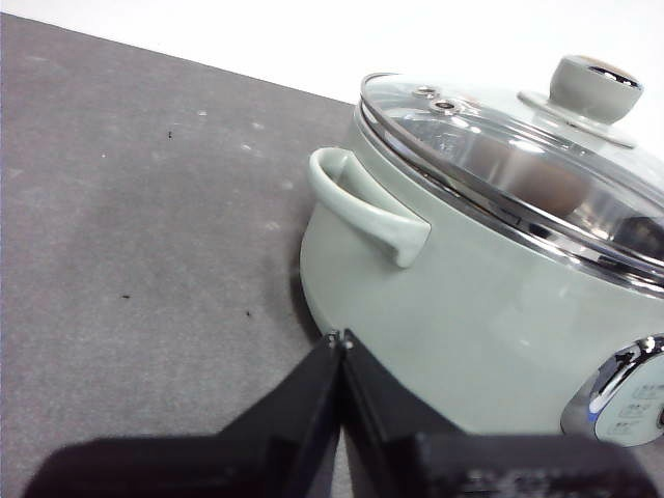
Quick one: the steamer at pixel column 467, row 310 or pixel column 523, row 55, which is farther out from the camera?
pixel column 523, row 55

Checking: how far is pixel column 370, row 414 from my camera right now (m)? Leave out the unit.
0.085

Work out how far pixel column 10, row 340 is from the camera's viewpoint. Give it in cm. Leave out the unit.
23.5

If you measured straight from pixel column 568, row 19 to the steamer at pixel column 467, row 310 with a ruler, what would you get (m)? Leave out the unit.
0.785

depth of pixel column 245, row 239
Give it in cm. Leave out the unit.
36.6

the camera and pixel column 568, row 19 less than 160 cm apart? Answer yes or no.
yes

